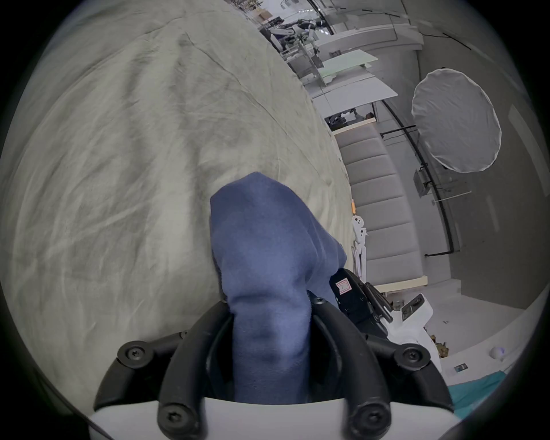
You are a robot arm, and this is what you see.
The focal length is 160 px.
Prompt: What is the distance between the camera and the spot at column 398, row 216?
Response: Depth: 767 millimetres.

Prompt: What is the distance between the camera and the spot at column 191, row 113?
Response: Depth: 92 millimetres.

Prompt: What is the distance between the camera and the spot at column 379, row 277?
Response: Depth: 756 millimetres.

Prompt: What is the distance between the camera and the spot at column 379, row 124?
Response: Depth: 6105 millimetres.

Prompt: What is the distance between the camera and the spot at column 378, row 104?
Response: Depth: 6341 millimetres.

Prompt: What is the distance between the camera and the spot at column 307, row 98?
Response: Depth: 648 millimetres.

